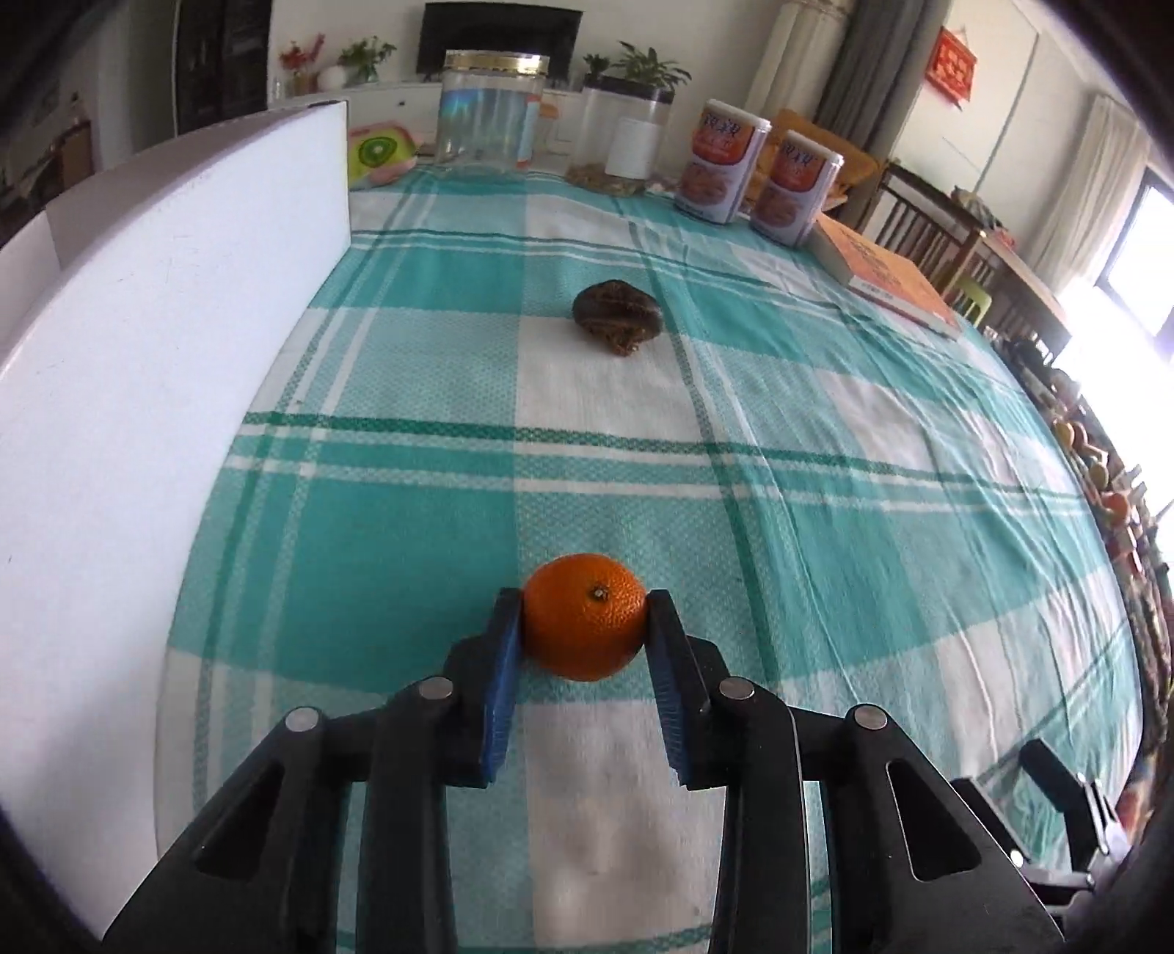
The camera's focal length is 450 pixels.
How far away from the viewer does the dark brown wrinkled fruit located at column 618, row 316 sit? Give it in cm. No need to be exact.
Answer:
Around 19cm
How far away from the viewer does the book located at column 888, row 276 sit? Give it in cm. No need to be exact.
Answer:
Around 37cm
How far away from the viewer does the checked tablecloth located at column 808, row 529 sit? Give it in cm. No need to be exact.
Answer:
Around 17cm
How far away from the viewer does the small orange mandarin located at column 585, row 615 sit? Give it in cm. No need to be exact.
Answer:
Around 10cm
How wide does the dark brown wrinkled fruit located at column 618, row 316 measure? Give it in cm. No need to be exact.
Answer:
Around 4cm
